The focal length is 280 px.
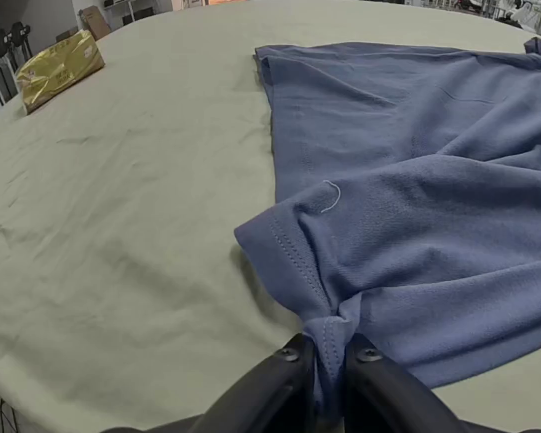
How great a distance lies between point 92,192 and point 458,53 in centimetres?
43.9

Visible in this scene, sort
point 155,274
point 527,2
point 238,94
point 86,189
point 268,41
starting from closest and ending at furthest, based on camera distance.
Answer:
point 155,274 → point 86,189 → point 238,94 → point 268,41 → point 527,2

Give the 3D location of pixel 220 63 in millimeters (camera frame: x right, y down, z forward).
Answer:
(-69, -186, 316)

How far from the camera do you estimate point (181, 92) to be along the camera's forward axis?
0.264 metres

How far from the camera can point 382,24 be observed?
0.448 metres

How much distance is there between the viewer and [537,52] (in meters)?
0.302

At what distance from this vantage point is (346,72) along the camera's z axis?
261mm

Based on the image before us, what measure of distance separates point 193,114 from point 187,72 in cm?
12.1

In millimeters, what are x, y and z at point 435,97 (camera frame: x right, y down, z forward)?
(149, -113, 215)

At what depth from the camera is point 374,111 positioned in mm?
211

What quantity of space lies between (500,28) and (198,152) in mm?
1067

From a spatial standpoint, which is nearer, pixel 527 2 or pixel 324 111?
pixel 324 111

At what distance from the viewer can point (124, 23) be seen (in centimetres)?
443.1

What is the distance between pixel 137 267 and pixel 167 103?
177mm

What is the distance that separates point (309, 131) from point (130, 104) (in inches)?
7.83

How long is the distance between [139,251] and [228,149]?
0.087m

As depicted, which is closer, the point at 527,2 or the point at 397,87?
the point at 397,87

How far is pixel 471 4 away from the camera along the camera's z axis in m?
4.862

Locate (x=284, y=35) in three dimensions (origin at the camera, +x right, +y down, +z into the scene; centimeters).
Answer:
(0.9, -28.7, 39.1)

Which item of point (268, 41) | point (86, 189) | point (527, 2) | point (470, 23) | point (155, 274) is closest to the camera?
point (155, 274)

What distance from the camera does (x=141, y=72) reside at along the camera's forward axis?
341 millimetres

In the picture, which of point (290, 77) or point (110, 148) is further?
point (290, 77)

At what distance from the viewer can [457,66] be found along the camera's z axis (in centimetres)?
26.3
